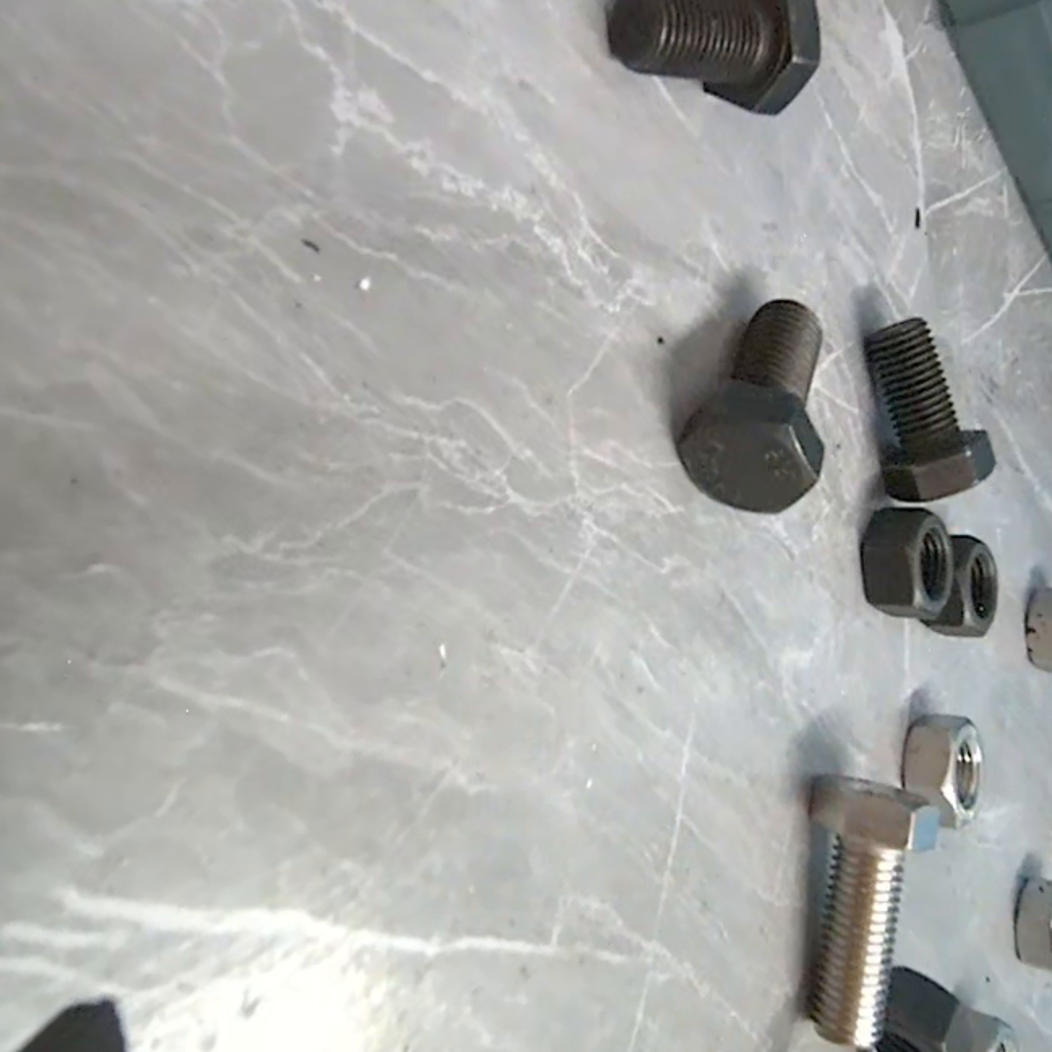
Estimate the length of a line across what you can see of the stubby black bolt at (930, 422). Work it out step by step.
Real span ≈ 4.2 cm
Edge pixels: (913, 318), (943, 498)
Span in pixels = √((943 - 913)² + (498 - 318)²) = 182 px
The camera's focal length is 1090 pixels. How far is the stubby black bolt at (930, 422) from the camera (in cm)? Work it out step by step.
Distance = focal length × real span / span in pixels = 1090 × 4.2 / 182 = 25.2 cm
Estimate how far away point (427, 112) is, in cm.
16.8
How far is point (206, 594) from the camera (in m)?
0.136
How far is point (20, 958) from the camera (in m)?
0.117
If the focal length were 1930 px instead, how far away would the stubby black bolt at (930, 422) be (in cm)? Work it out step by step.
Distance = focal length × real span / span in pixels = 1930 × 4.2 / 182 = 44.5 cm
